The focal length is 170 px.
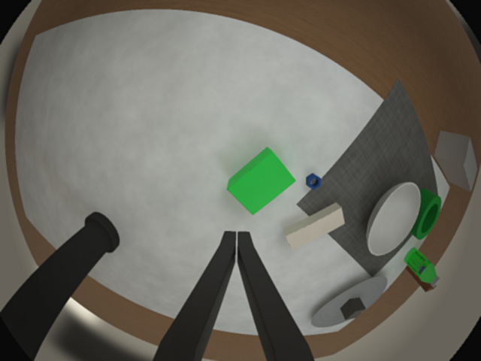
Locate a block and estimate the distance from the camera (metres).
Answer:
[260, 181], 0.192 metres

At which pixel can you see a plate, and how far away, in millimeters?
(362, 292), 331 millimeters

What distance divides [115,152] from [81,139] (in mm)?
98

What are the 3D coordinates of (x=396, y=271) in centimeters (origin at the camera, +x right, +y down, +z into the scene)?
(48.7, 28.3, 32.2)

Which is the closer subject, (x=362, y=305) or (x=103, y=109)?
(x=103, y=109)

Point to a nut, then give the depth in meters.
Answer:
(315, 184), 0.229 meters

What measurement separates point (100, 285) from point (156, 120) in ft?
8.814

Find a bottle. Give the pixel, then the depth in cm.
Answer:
(412, 261), 26.6 cm

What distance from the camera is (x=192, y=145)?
21.8cm

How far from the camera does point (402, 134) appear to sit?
20.5 centimetres

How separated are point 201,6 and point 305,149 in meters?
1.183

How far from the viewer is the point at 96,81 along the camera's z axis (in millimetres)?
180

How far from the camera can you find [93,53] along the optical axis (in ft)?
0.527

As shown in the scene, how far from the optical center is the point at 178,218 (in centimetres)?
25.2

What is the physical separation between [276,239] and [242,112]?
198 mm

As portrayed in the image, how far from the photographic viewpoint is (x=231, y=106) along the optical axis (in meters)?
0.202

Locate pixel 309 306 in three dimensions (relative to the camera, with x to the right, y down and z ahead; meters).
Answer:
(0.181, 0.328, 0.337)

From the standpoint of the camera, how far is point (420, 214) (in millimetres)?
211

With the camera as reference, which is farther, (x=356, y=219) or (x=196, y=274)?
(x=196, y=274)

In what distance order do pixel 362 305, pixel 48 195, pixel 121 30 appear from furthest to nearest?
pixel 362 305 > pixel 48 195 > pixel 121 30

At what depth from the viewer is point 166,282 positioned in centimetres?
30.3

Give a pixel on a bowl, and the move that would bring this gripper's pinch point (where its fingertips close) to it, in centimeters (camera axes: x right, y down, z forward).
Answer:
[393, 218], offset (32.3, 3.4, 12.8)
